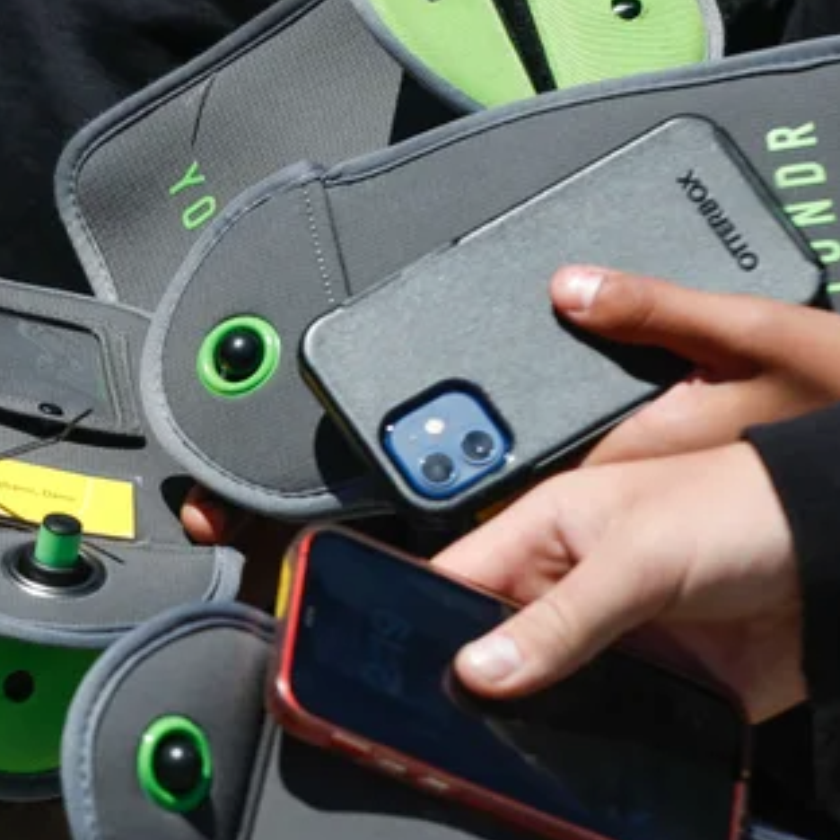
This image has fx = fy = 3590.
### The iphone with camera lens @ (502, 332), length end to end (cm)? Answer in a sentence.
I'd say 14.3 cm.

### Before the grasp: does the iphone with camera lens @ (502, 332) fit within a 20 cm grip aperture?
Yes

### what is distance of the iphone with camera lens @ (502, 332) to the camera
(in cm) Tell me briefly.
Looks like 105.9 cm.

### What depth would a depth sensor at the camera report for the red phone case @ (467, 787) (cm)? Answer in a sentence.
Its depth is about 100.3 cm.

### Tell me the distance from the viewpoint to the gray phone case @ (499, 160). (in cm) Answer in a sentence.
I'd estimate 109.6 cm.

